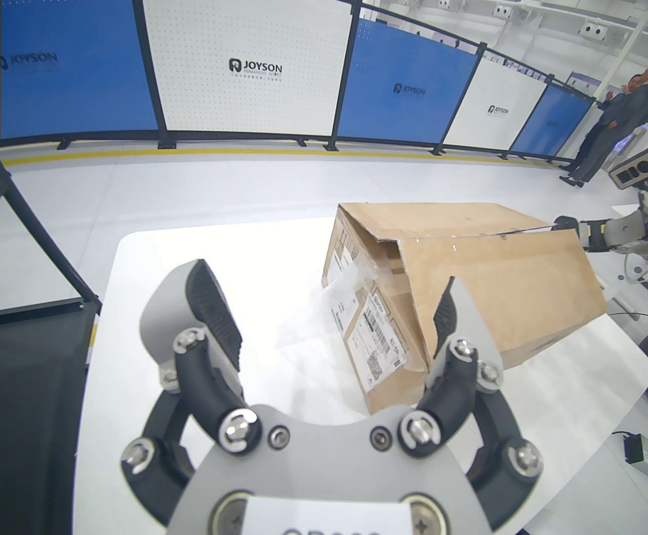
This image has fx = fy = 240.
I'm checking: the spot at pixel (395, 100) further than 520 cm from the camera? Format: JSON Answer: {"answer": false}
I'm checking: the spot at pixel (111, 26) further than 60 cm from the camera? Format: JSON Answer: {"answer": true}
I'm checking: the spot at pixel (535, 128) further than 240 cm from the camera? Format: JSON Answer: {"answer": true}
I'm checking: the spot at pixel (328, 147) further than 500 cm from the camera? Format: JSON Answer: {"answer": false}
I'm checking: the spot at pixel (456, 36) further than 150 cm from the camera? Format: JSON Answer: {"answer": true}
I'm checking: the spot at pixel (326, 383) further than 40 cm from the camera? Format: JSON Answer: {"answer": false}
Given 100 cm, is the spot at pixel (320, 284) nearer the camera than that? Format: JSON Answer: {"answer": true}
